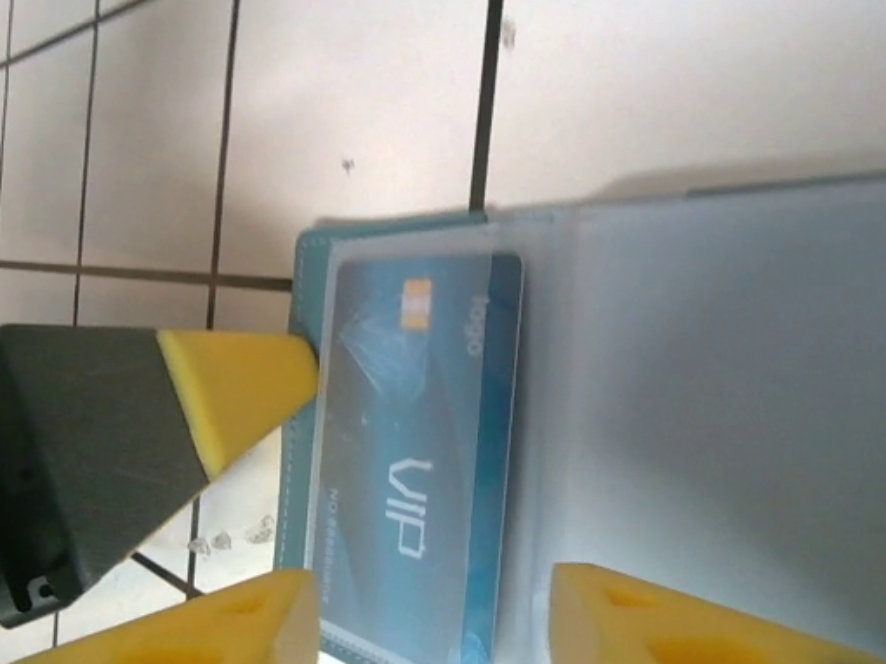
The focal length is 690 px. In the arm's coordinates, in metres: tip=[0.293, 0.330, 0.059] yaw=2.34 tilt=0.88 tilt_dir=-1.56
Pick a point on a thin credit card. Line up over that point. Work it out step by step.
Thin credit card: pixel (421, 341)
Going straight down, the gripper lands at: (600, 548)
Error right in the picture: about -0.034 m
Error up in the picture: about 0.041 m
Picture right, in the arm's axes = (cos(yaw), sin(yaw)) = (cos(2.34), sin(2.34)) = (-0.696, 0.718)
Picture up, in the arm's axes = (-sin(yaw), cos(yaw)) = (-0.718, -0.696)
Move = error right * picture right + error up * picture up = -0.034 * (-0.696, 0.718) + 0.041 * (-0.718, -0.696) = (-0.006, -0.053) m
New position = tip + move = (0.293, 0.330) + (-0.006, -0.053) = (0.287, 0.277) m
Length of the move = sqrt((-0.006)^2 + (-0.053)^2) = 0.053 m
Already lined up (within 0.02 m)? 0.053 >= 0.02, so no
